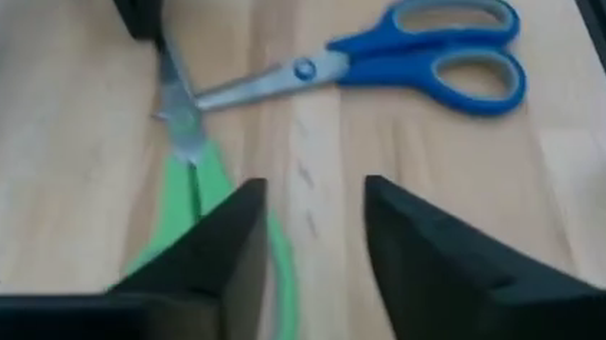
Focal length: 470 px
gripper-frame up/down to the green handles seen at (183, 211): 56 mm down
the green handles seen at (183, 211) along-axis distance ahead of gripper: 81 mm
L/R offset from the fingertips to the green handles seen at (183, 211): 48 mm to the left
